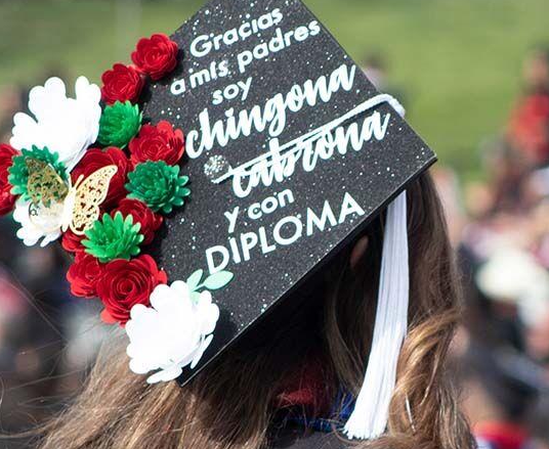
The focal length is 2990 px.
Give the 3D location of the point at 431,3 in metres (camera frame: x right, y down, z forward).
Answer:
(2.90, -4.08, 55.21)

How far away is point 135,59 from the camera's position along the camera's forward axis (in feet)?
13.7

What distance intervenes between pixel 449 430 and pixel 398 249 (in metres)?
0.26

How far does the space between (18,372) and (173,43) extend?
796cm

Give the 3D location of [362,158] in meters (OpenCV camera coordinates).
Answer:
(0.11, -0.09, 3.85)

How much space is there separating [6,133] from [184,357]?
19055mm

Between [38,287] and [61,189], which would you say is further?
[38,287]

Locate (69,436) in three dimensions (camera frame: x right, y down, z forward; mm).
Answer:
(-289, 299, 4211)

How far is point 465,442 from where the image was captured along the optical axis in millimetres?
3845

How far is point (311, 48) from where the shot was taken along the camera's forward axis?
4026mm

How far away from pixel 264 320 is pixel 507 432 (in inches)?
293

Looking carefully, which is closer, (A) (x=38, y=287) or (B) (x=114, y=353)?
(B) (x=114, y=353)

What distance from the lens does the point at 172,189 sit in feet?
13.0

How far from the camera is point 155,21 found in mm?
54618

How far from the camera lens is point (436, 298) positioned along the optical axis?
395cm

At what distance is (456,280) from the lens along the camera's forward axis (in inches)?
158

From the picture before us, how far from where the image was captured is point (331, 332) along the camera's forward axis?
155 inches

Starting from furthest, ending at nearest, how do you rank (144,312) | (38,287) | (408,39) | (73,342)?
(408,39)
(38,287)
(73,342)
(144,312)

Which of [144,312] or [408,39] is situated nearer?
[144,312]

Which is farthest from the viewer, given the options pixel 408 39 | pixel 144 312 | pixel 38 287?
pixel 408 39

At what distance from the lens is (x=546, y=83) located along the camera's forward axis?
2920 cm

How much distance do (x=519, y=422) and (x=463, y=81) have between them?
36.3m

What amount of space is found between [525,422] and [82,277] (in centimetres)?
874
